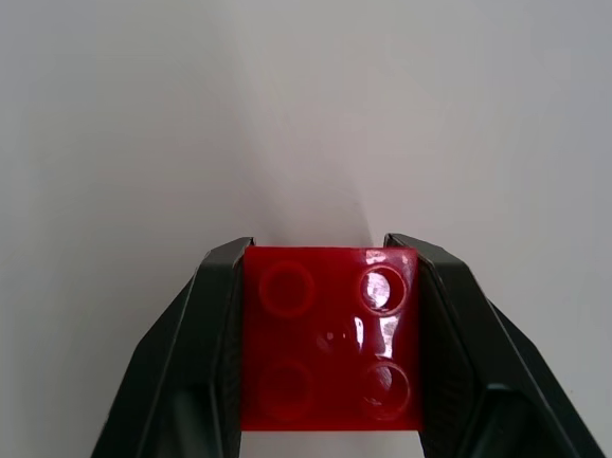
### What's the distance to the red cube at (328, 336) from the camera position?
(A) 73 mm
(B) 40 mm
A

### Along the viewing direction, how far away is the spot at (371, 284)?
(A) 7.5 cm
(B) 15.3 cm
A

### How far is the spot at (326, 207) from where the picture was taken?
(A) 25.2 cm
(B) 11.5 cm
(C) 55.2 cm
B

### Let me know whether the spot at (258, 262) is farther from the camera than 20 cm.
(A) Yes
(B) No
B

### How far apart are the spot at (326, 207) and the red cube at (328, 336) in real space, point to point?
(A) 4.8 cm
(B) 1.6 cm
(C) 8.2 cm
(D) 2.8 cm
A

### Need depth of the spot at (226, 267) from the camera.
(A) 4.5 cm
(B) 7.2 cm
B

